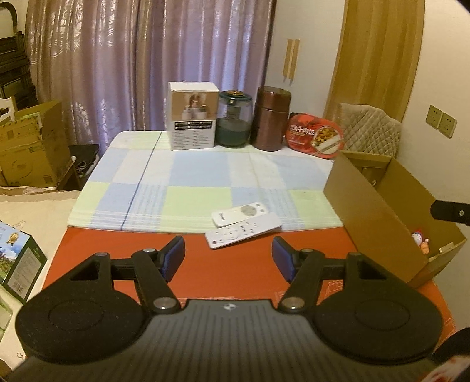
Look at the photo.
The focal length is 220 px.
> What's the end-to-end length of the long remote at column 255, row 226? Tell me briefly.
Roughly 0.145 metres at its longest.
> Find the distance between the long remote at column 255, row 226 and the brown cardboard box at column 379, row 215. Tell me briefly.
My estimate is 0.237 metres.
